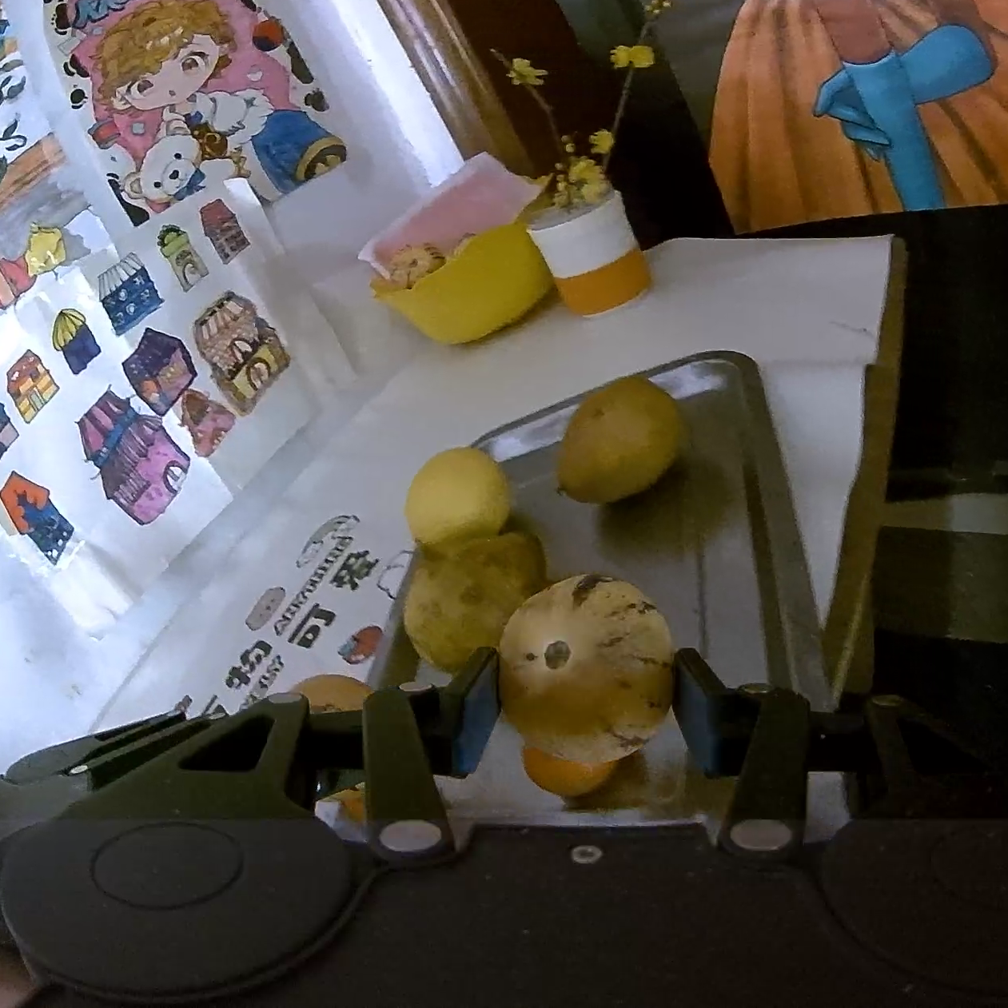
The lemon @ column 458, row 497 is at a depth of 29.5 centimeters.
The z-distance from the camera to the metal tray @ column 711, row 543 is 24.9 centimeters.
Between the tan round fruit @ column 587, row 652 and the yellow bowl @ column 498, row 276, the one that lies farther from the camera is the yellow bowl.
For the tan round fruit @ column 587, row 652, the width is 3.9 centimeters.
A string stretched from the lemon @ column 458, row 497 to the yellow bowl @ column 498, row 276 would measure 28.0 centimeters.
